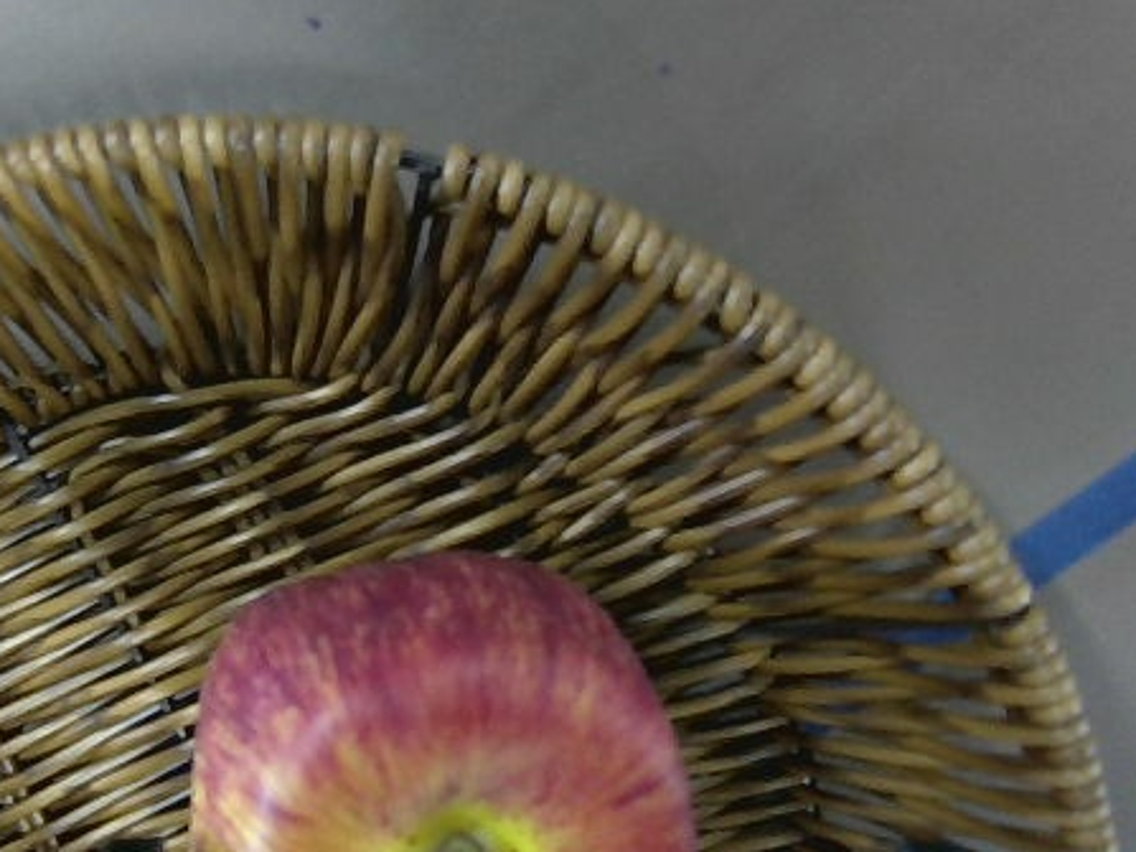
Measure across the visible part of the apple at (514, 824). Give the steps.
Actual span ≈ 5.8 cm
Opposite edges: (191, 824), (692, 824)
Apparent span = 692 - 191 = 501 px
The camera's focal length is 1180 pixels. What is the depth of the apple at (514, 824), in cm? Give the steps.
Depth = focal length * actual span / apparent span = 1180 * 5.8 / 501 = 13.7 cm
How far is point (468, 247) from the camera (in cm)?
16.3
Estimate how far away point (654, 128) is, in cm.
17.9
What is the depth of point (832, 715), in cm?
18.0
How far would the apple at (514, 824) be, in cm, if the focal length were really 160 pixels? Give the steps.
Depth = focal length * actual span / apparent span = 160 * 5.8 / 501 = 1.9 cm
